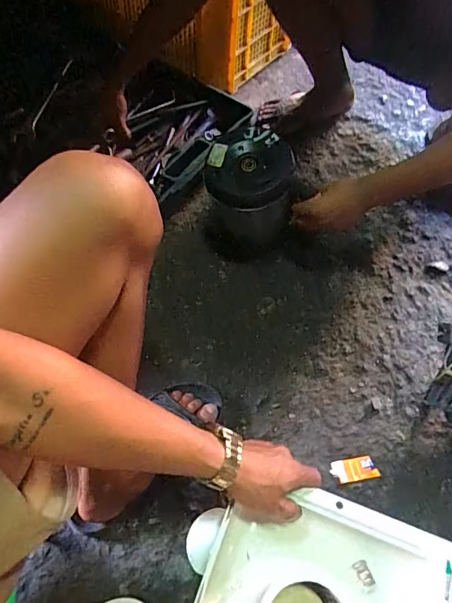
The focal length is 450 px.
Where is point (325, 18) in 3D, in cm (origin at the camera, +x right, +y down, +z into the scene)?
(20.1, -57.4, 90.6)

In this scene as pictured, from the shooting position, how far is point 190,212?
0.934 metres

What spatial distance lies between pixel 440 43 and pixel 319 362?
74.4 cm

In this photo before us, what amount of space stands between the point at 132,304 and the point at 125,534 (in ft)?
1.282

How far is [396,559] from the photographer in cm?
51.2

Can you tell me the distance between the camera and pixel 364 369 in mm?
793

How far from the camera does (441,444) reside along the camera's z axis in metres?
0.737

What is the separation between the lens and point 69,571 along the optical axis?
2.043 ft

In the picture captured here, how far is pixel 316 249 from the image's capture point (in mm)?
927

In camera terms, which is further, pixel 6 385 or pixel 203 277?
pixel 203 277

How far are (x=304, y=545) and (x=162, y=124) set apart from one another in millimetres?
883

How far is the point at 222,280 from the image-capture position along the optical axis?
86.3 cm

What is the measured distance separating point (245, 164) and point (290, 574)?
59.9 centimetres

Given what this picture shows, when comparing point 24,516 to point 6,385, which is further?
point 24,516

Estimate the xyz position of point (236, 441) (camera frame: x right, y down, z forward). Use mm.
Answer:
(11, 147, 472)

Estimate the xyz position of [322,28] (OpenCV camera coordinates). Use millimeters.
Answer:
(203, -572, 938)

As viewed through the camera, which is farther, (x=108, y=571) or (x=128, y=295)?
(x=108, y=571)

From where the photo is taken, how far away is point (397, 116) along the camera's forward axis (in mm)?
1151

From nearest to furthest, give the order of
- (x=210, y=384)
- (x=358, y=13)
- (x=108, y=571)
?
(x=108, y=571)
(x=210, y=384)
(x=358, y=13)

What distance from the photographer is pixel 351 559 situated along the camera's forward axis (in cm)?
52.4

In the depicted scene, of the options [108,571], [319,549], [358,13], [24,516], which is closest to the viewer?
[24,516]

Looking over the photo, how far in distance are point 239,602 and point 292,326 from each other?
445 mm

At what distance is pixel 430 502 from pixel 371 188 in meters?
0.496
